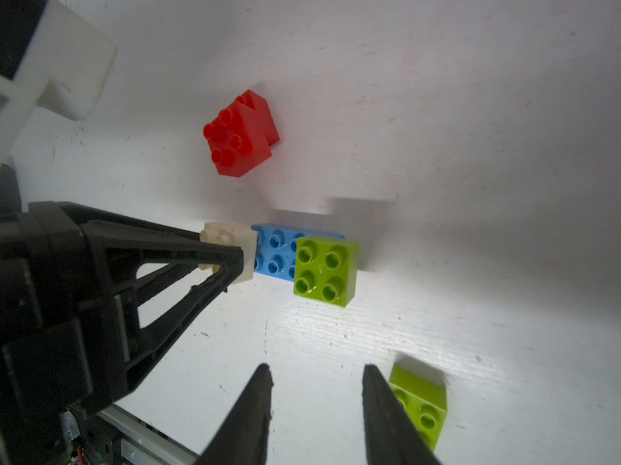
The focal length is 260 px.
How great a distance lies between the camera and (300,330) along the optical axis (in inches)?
7.65

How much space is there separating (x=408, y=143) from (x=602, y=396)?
15.2 centimetres

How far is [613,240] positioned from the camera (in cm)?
12.1

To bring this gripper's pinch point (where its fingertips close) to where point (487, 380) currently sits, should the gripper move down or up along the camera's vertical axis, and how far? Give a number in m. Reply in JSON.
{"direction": "down", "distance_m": 0.027}

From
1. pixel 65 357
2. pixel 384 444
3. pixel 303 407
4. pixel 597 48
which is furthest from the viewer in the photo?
pixel 303 407

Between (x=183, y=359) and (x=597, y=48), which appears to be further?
(x=183, y=359)

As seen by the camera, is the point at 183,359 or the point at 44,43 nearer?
the point at 44,43

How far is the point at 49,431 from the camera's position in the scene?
0.094 meters

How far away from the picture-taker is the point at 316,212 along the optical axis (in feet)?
0.585

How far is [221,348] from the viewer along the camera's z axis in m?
0.227

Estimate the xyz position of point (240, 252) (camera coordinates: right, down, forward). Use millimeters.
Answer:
(-44, 11, 164)

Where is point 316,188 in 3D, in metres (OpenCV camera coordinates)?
(0.004, -0.028, 0.177)

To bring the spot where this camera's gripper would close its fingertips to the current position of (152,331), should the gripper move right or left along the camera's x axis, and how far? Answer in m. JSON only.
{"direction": "left", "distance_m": 0.079}

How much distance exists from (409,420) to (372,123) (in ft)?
0.463

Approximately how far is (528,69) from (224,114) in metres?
0.161

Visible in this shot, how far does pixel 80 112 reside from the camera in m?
0.113

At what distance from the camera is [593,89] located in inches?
4.71

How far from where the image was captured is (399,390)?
0.490 feet

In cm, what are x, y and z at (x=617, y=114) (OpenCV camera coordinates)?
(13.8, -5.0, 11.7)

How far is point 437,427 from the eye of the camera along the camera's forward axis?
0.141 m

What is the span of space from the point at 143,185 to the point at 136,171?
1.5cm

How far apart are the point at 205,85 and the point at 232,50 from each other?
0.033 meters

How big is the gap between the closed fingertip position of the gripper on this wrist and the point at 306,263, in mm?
59

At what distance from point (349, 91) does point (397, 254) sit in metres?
0.099

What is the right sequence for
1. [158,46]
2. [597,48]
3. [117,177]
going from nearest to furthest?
[597,48]
[158,46]
[117,177]

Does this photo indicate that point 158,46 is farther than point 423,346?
Yes

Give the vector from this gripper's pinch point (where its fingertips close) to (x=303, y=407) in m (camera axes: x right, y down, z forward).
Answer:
(-0.006, 0.074, 0.104)
